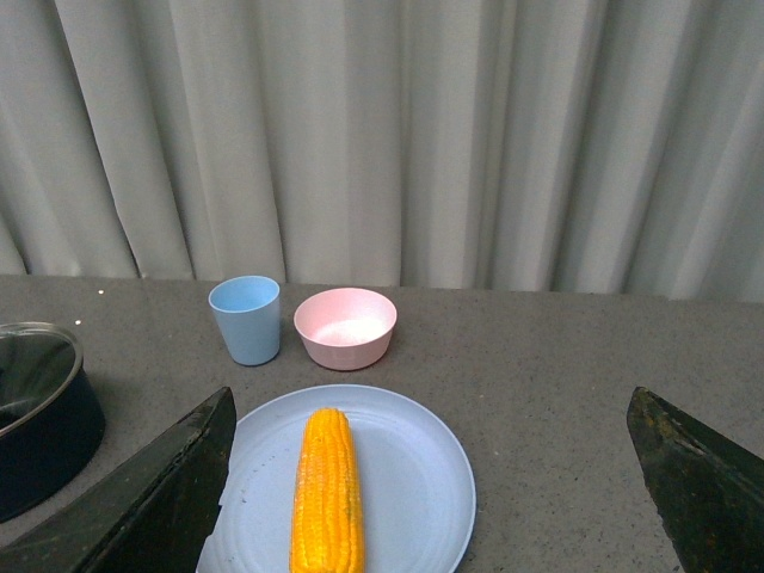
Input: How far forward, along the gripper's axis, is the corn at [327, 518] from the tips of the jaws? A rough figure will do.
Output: 13 cm.
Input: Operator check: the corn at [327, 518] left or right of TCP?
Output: Left.
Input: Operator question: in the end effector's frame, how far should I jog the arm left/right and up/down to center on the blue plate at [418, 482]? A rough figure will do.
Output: 2 cm to the right; 27 cm down.
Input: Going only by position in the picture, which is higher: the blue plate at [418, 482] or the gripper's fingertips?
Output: The gripper's fingertips.
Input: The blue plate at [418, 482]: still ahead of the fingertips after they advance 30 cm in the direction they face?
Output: Nope.
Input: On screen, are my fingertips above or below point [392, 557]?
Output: Above.
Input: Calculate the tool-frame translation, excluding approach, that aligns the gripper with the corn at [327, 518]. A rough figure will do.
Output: 5 cm to the left; 23 cm down.
